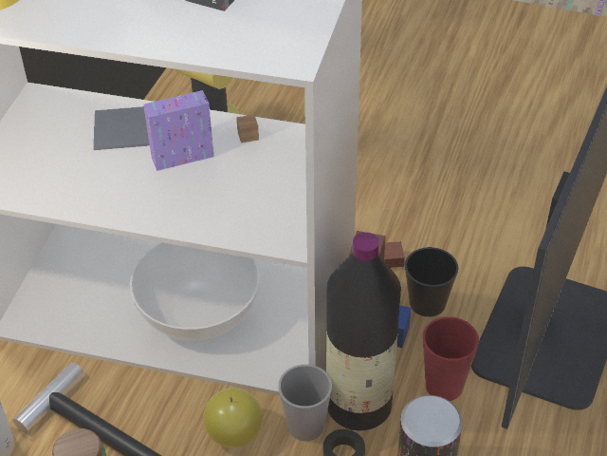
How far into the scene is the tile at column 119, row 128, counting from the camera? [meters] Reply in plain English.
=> From the lens, the tile at column 119, row 128 is about 1.42 m away.
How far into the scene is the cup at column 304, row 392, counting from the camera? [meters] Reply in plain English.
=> From the lens, the cup at column 304, row 392 is about 1.40 m away.
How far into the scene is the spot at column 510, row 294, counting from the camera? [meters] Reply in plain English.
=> From the lens, the spot at column 510, row 294 is about 1.56 m away.
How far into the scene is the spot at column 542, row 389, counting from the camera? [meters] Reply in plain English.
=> From the lens, the spot at column 542, row 389 is about 1.44 m away.
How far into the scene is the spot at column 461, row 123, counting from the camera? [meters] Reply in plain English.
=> From the lens, the spot at column 461, row 123 is about 1.85 m away.
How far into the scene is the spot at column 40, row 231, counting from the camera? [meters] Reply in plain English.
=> From the lens, the spot at column 40, row 231 is about 1.62 m away.
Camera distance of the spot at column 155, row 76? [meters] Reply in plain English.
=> From the lens, the spot at column 155, row 76 is about 2.28 m away.
